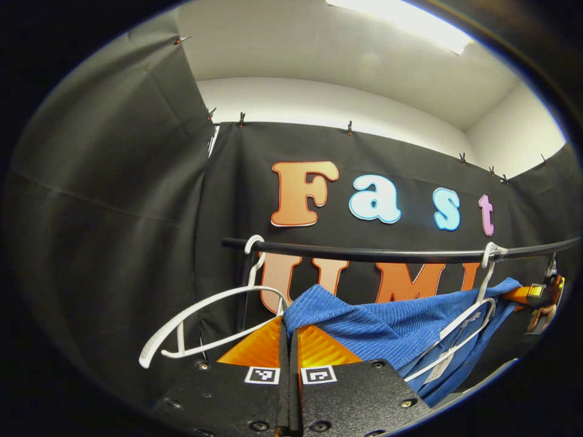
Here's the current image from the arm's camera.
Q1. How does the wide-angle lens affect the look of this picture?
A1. The view is curved like a fisheye, with dark rounded edges around the scene.

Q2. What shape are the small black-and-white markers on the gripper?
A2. The small black-and-white markers are square.

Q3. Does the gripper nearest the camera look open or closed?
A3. It looks closed.

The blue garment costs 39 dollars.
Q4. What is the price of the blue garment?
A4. 39 dollars

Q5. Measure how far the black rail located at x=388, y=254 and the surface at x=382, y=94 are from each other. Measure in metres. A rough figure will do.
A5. 1.67 m

